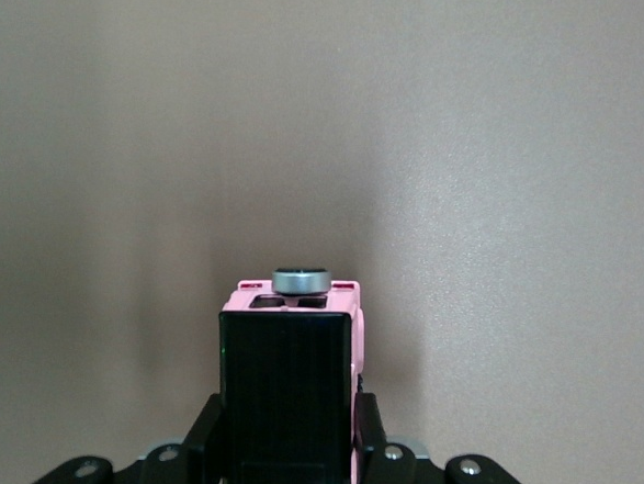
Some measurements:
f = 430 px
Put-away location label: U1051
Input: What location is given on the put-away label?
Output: The put-away location is U1051.
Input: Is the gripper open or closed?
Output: The gripper looks open, with its black arms spread out to either side.
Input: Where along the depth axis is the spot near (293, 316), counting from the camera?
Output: Roughly 0.127 meters.
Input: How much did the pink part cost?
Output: I can't tell from the photo.
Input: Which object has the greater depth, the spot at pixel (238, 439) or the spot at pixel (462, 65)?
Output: The spot at pixel (462, 65).
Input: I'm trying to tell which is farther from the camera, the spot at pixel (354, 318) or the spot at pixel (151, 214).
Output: The spot at pixel (151, 214).
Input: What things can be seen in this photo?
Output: There is a pink and black gripper body with a round silver piece on top, black arms with silver screws, and a plain grey surface.
